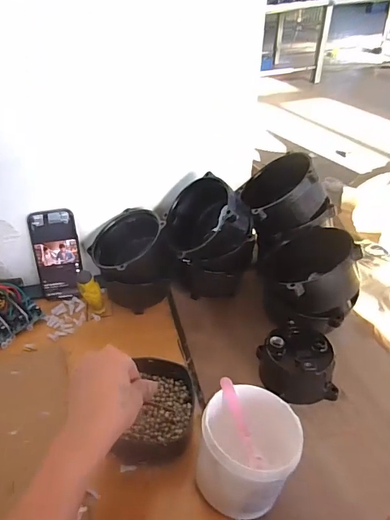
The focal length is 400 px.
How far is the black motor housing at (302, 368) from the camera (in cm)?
53.3
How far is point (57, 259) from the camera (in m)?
0.695
